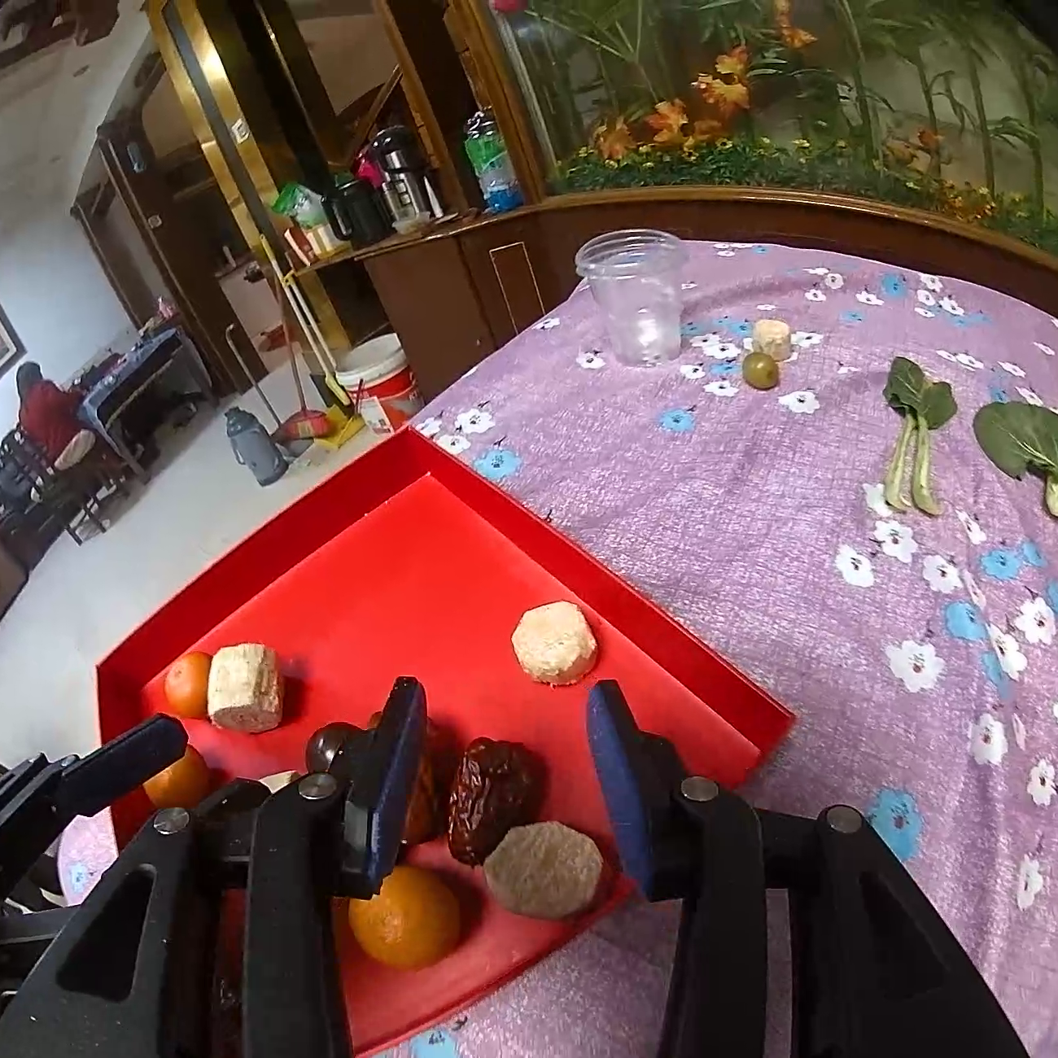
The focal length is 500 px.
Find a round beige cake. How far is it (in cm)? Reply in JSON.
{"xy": [553, 644], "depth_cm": 17.7}
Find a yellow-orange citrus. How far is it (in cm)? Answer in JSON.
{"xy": [405, 916], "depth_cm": 11.7}
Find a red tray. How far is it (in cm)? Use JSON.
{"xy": [365, 522], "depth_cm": 27.5}
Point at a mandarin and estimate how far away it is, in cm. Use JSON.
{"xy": [187, 684], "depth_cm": 19.8}
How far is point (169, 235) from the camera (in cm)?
228.1
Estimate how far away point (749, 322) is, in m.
0.33
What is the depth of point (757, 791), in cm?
13.9
